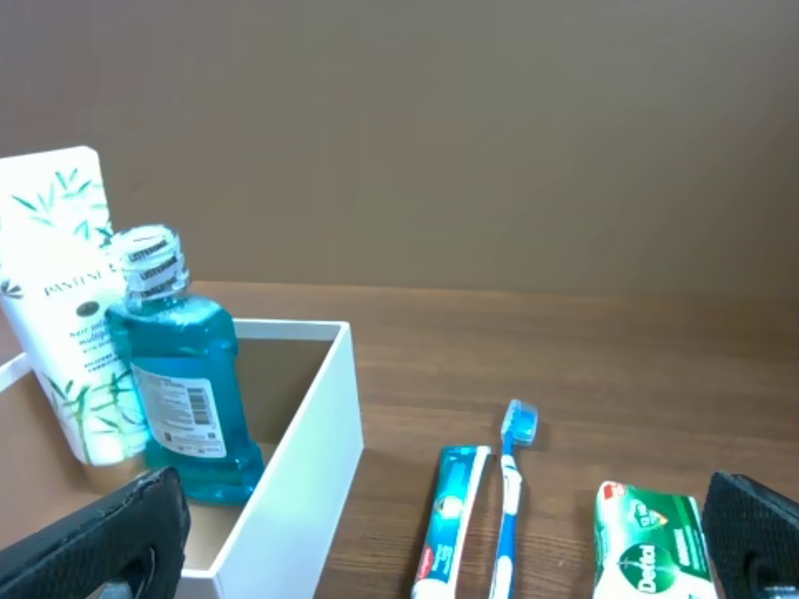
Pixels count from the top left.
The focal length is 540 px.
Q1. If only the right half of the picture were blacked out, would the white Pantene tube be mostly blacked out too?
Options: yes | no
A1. no

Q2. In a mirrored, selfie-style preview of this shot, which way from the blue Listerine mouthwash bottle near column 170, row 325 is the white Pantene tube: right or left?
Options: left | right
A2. right

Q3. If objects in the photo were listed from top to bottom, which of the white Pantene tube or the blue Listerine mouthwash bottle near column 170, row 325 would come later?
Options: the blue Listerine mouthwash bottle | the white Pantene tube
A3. the blue Listerine mouthwash bottle

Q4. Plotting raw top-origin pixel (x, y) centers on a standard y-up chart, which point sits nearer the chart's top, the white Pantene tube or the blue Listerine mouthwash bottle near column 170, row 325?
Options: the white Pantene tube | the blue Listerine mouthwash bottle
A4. the blue Listerine mouthwash bottle

